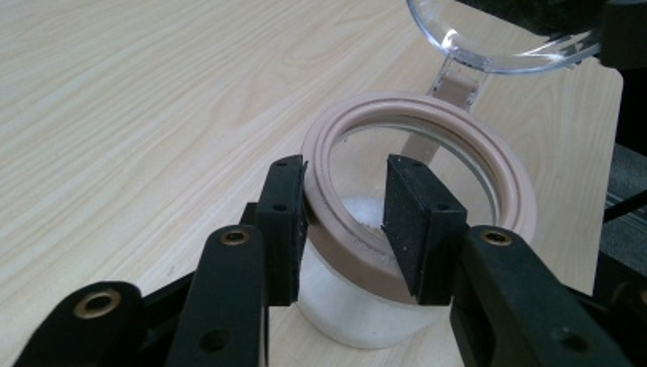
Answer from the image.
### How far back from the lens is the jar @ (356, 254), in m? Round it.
0.09 m

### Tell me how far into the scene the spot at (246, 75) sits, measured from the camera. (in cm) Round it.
27 cm

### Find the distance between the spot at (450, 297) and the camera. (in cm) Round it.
8 cm

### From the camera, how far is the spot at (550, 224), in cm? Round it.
23 cm

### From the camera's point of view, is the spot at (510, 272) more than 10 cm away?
no

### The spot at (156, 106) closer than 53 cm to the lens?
yes

